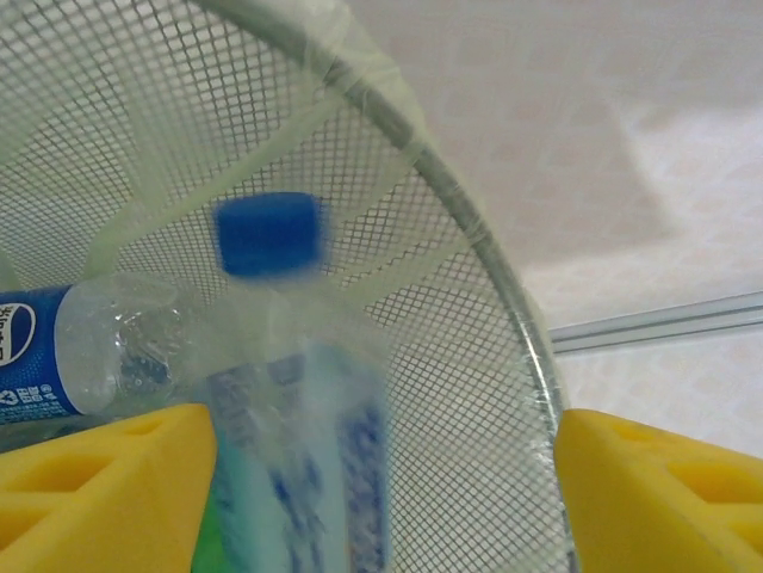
Prompt: Give me the side offset to the bottle near (99, 345), measured from the fingertips. Use metres. Reply in plain English.
Response: Looks like 0.115m to the left.

Prompt: Ignoring left-right and up-down, how far ahead of the fingers along the gripper's pointing direction is the bottle near (99, 345)? Use metres. Reply in plain English.
Response: Roughly 0.079m ahead of the tips.

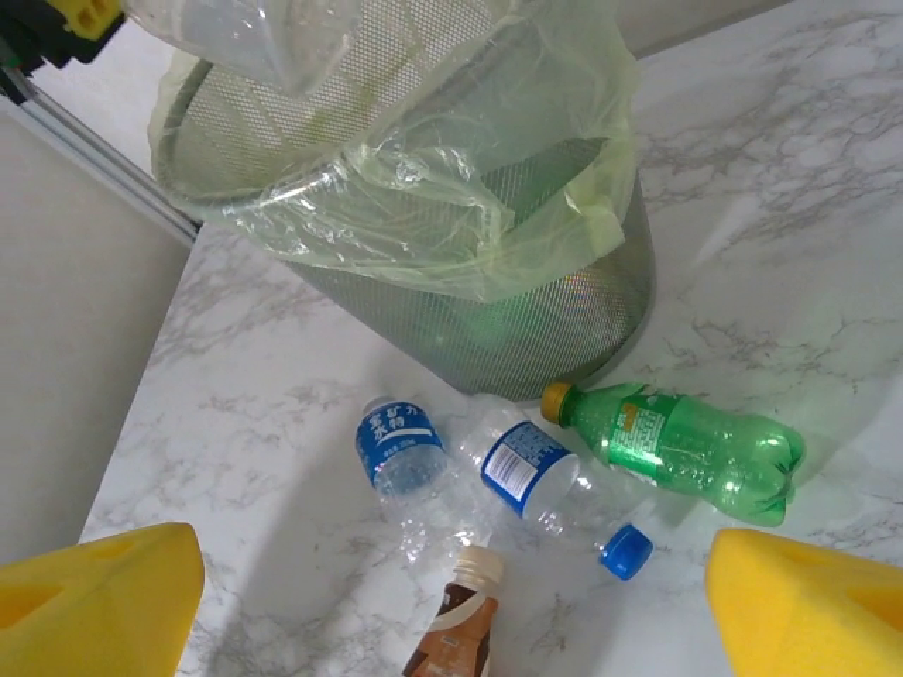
Prompt: Give me the side offset to the green bottle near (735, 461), measured from the fingertips. Use metres. Reply in plain English.
Response: Looks like 0.156m to the right.

Prompt: Ignoring left-right and up-down, how far ahead of the fingers along the gripper's pointing direction is the green bottle? Use metres. Reply in plain English.
Response: Roughly 0.185m ahead of the tips.

